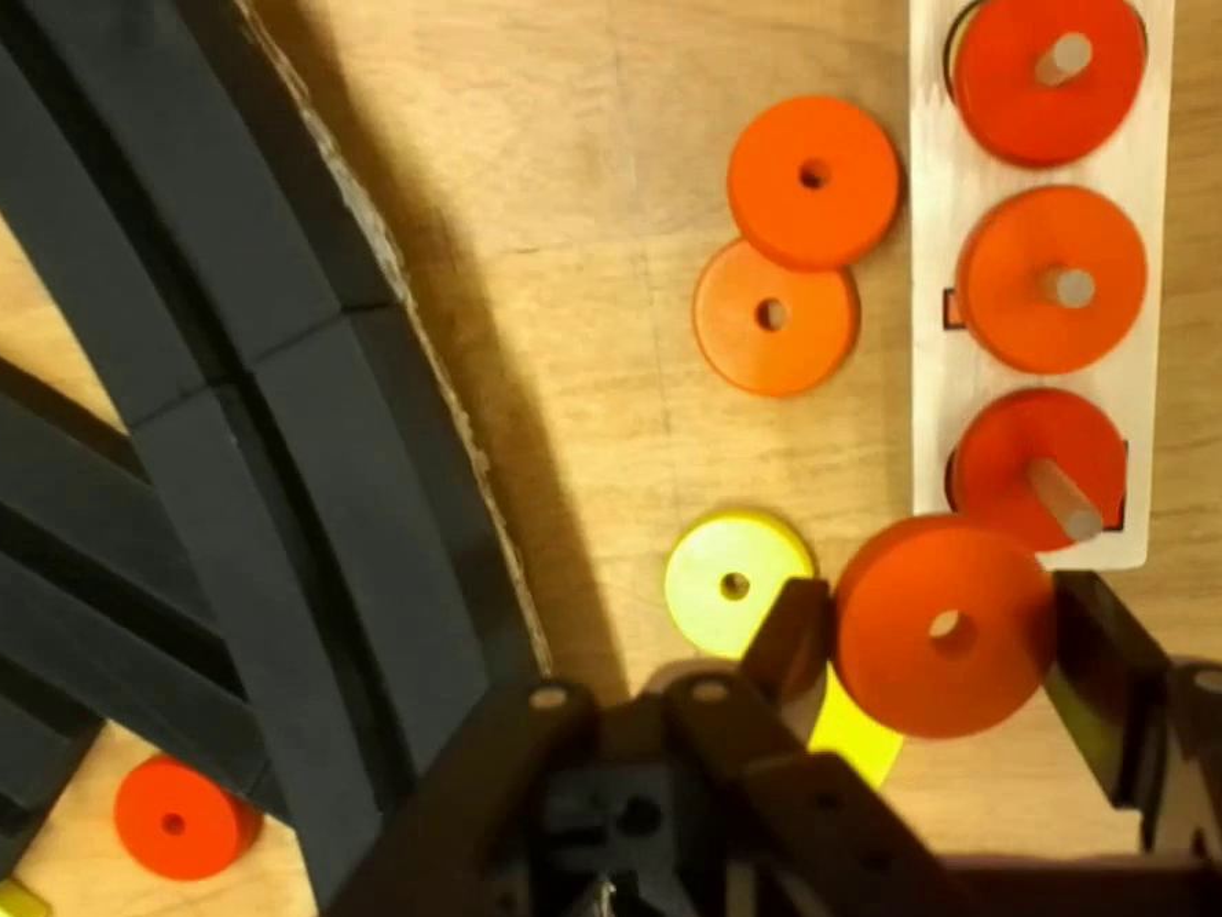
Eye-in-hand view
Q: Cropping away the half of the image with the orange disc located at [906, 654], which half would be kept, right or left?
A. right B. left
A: B. left
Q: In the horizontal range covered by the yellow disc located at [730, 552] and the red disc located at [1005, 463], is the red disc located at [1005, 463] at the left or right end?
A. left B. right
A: B. right
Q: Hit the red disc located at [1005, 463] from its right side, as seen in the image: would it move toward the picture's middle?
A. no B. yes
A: B. yes
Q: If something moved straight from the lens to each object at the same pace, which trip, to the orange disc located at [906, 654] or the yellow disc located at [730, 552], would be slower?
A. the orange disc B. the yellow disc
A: B. the yellow disc
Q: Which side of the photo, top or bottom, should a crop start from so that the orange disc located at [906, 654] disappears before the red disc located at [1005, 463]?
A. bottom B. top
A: A. bottom
